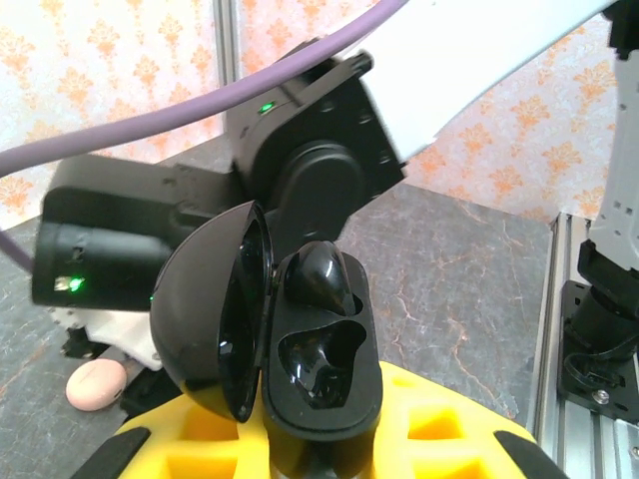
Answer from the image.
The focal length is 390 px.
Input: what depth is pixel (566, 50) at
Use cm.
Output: Approx. 58.1cm
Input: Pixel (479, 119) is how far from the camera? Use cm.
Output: Approx. 68.5cm
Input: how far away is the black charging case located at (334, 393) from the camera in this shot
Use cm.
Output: Approx. 6.7cm
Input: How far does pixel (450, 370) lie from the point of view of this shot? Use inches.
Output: Approx. 16.1in
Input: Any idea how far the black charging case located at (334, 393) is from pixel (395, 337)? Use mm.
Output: Approx. 393mm
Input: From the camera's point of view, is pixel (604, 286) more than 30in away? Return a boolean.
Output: False
